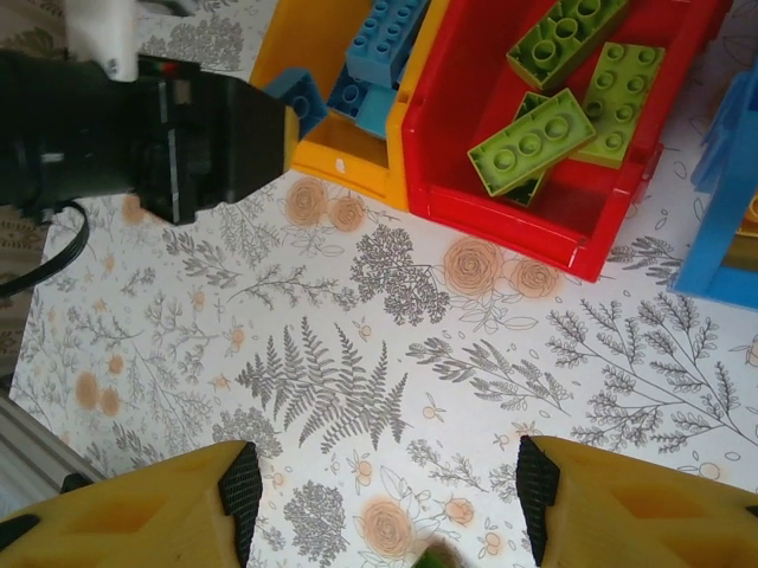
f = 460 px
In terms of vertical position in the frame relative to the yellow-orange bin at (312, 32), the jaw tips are further down.
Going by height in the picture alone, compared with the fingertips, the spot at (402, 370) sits higher.
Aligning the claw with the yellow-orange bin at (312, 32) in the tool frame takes 4.7 centimeters left and 9.4 centimeters up.
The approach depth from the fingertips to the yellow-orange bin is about 28.4 centimeters.
